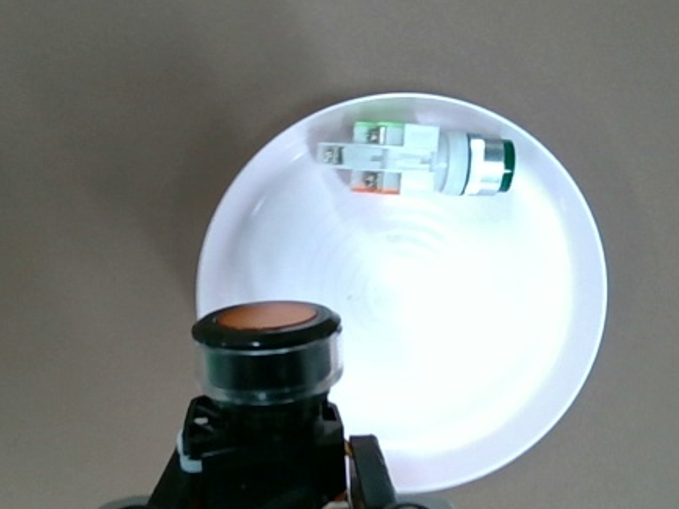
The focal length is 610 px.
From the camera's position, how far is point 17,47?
275 millimetres

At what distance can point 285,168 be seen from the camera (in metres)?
0.28

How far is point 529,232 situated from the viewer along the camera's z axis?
0.29 metres

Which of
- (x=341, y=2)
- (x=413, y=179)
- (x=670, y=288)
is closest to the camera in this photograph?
(x=413, y=179)

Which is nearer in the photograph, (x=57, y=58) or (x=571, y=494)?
(x=57, y=58)

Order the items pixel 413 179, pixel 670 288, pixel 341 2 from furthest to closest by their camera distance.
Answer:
pixel 670 288, pixel 341 2, pixel 413 179

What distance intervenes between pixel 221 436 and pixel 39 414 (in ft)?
0.70

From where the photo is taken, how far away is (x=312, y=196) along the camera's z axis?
0.926 feet

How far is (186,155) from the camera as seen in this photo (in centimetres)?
28.3

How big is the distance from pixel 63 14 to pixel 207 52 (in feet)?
0.23

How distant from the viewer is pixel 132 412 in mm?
303

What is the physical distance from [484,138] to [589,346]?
0.360 ft

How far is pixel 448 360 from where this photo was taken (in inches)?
11.66

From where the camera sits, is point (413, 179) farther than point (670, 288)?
No

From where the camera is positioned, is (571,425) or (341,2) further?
(571,425)

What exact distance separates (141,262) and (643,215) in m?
0.24

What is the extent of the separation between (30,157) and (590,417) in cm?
30.1

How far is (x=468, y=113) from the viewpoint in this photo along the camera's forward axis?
26.4 centimetres

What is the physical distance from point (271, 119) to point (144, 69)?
6.3cm

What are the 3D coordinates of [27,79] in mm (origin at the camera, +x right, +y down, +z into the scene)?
(-147, -83, 277)

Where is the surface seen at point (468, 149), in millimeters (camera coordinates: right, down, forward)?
(54, -44, 253)

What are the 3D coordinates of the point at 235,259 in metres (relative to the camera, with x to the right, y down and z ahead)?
(-0.049, 0.002, 0.284)

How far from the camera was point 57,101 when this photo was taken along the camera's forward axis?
0.915 ft
